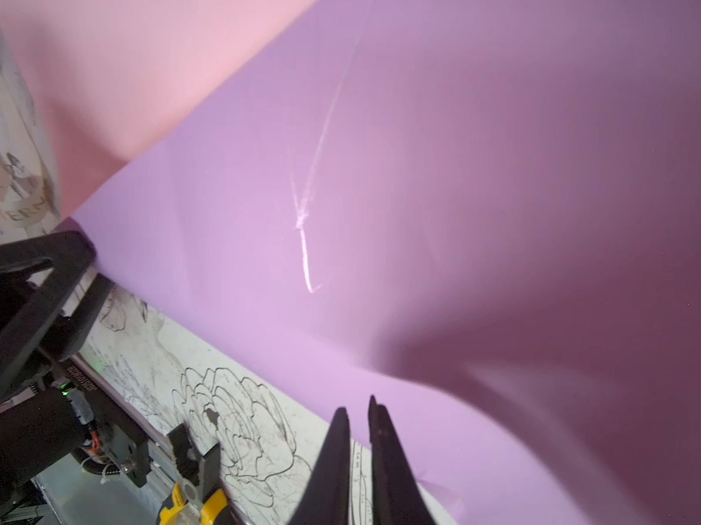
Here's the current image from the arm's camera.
More than 7 centimetres between the camera and the spot at column 255, row 94?
[A] No
[B] Yes
B
The spot at column 289, row 69 and the spot at column 49, row 104: which of them is farther from the lens?
[A] the spot at column 49, row 104
[B] the spot at column 289, row 69
A
Does the spot at column 7, row 292 lie beyond 40 centimetres of the camera?
[A] No
[B] Yes
A
Which of the spot at column 341, row 414 and the spot at column 420, row 46 is at the front, depth-wise?
[A] the spot at column 341, row 414
[B] the spot at column 420, row 46
B
Give the 3D distance separating the spot at column 341, row 414 and the spot at column 49, row 104.
[A] 15.2 centimetres
[B] 25.9 centimetres
B
Is the spot at column 90, row 167 less than 43 centimetres away from where the picture was taken?
[A] Yes
[B] No
A
